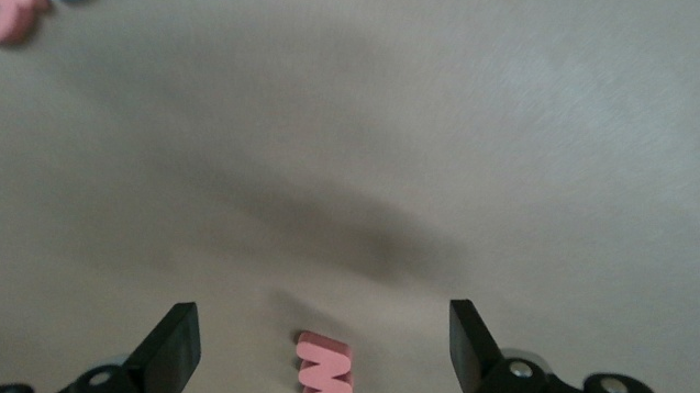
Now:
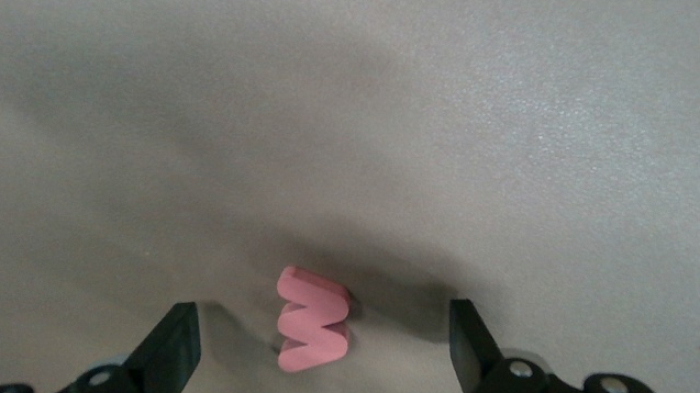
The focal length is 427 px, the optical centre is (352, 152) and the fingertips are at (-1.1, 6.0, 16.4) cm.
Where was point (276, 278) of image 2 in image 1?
[294, 342]
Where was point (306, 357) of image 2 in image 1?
out of view
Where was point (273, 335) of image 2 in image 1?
[295, 383]
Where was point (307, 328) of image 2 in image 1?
[320, 379]
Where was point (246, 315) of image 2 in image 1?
[274, 368]
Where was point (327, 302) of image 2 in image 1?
[335, 359]
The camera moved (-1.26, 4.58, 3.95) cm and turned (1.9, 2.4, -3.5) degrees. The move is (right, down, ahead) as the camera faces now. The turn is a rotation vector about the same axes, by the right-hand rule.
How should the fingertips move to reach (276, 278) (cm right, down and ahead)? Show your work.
Same point in image 1: (294, 342)
Lens distortion: small
Corrected for the turn = (294, 342) rotated by (-1.9, -2.4, 3.5) degrees = (262, 356)
Parallax in y = 356 - 278 = 78 px
Pixels from centre = 356 - 152 = 204 px
Depth = (focal length × move down - pixels from centre × move ahead) / parallax = (427 × 4.58 - 204 × 3.95) / 78 = (1955.66 - 805.8) / 78 = 1149.86 / 78 = 14.7 cm
Right of the camera = (x - centre x) × depth / focal length = (276 - 352) × 14.7 / 427 = -2.6 cm
Down from the camera = (y - centre y) × depth / focal length = (278 - 152) × 14.7 / 427 = 4.3 cm
Offset = (right, down, depth) - fingertips = (-2.6, 4.3, 14.7) - (-1.1, 6.0, 16.4) = (-1.5, -1.7, -1.7) cm
Is that point where the fingertips would close? no
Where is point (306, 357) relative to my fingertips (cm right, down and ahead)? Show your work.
Same point in image 1: out of view, so can't triangulate
Depth ≈ 14.5 cm
Right of the camera = (x - centre x) × depth / focal length = (306 - 352) × 14.5 / 427 = -1.6 cm
Down from the camera = (y - centre y) × depth / focal length = (357 - 152) × 14.5 / 427 = 7.0 cm
Offset = (right, down, depth) - fingertips = (-1.6, 7.0, 14.5) - (-1.1, 6.0, 16.4) = (-0.5, 1.0, -1.9) cm
Is that point where the fingertips would close? yes
